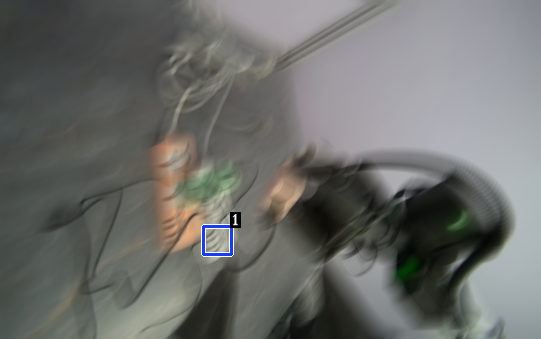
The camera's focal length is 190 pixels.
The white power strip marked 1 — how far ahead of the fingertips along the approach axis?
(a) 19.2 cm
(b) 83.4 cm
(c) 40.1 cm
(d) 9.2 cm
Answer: (a)
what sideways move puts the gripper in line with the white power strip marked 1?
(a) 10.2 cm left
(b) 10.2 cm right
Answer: (a)
